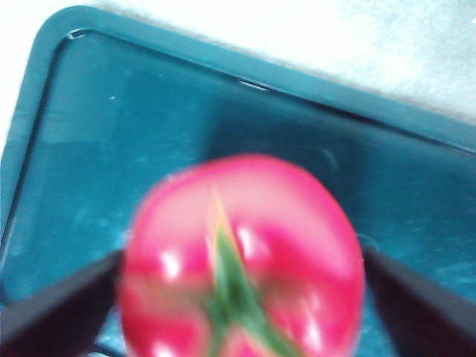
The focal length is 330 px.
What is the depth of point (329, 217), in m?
0.090
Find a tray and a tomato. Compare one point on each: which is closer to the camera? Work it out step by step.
Tray: at (128, 102), depth ≈ 15.3 cm
Tomato: at (243, 267), depth ≈ 8.4 cm
Depths: 8.4 < 15.3
Answer: tomato
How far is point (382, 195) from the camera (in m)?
0.138
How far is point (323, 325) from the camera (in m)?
0.082
